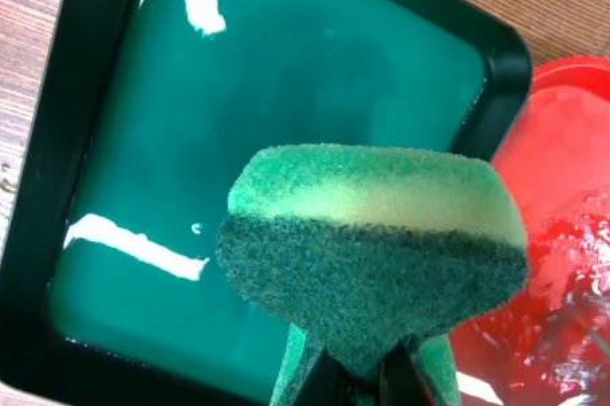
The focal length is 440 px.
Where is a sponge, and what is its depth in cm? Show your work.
Location: (373, 237)
Opposite edges: (230, 278), (524, 256)
Size in the image = √((524 - 230)² + (278 - 256)²) = 295 px
Physical size ≈ 5.2 cm
Depth = focal length · physical size / size in the image = 440 · 5.2 / 295 = 7.8 cm
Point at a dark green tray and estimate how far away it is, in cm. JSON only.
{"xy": [337, 64], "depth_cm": 21.6}
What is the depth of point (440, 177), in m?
0.078
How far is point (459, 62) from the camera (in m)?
0.218
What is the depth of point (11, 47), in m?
0.209
